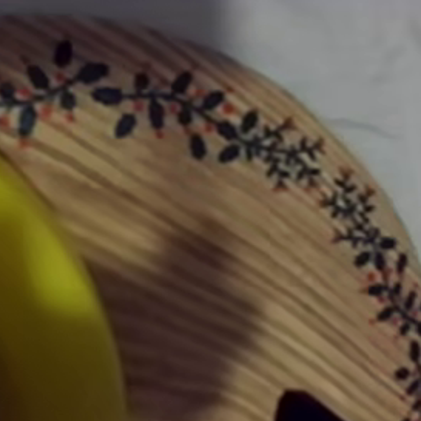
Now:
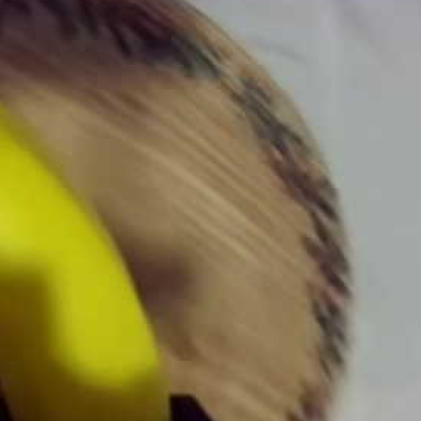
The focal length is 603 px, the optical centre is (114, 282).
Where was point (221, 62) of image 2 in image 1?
[315, 161]
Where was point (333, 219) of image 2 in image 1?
out of view
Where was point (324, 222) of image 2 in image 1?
[412, 336]
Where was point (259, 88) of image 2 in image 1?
[354, 186]
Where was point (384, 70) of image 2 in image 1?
out of view
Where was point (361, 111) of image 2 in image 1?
out of view
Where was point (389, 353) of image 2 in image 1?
out of view
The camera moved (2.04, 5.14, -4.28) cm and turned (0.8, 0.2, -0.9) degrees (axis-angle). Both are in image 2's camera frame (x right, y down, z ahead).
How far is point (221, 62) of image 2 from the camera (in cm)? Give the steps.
In image 1: (315, 161)
Lens distortion: too large to triangulate
Depth by eye ~ 22.3 cm
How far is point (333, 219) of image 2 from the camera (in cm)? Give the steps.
In image 1: out of view, so can't triangulate
Depth by eye ~ 25.2 cm
